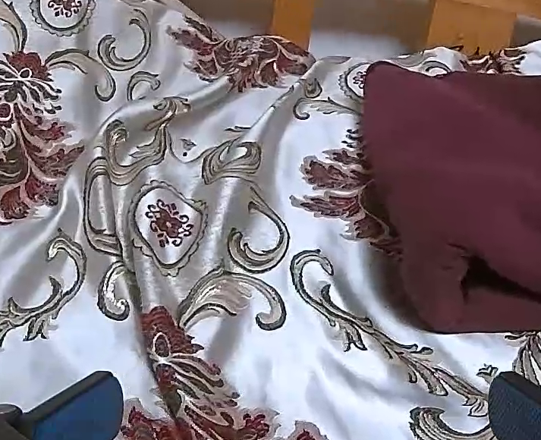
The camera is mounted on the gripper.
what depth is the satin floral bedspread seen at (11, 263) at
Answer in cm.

31.0 centimetres or so.

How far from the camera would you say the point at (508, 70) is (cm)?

57.0 centimetres, roughly.

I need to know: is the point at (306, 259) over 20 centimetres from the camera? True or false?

true

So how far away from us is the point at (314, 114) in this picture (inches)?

That's 20.3 inches.

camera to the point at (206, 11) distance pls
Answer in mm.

Close to 592 millimetres.

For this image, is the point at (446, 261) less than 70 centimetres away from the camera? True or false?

true

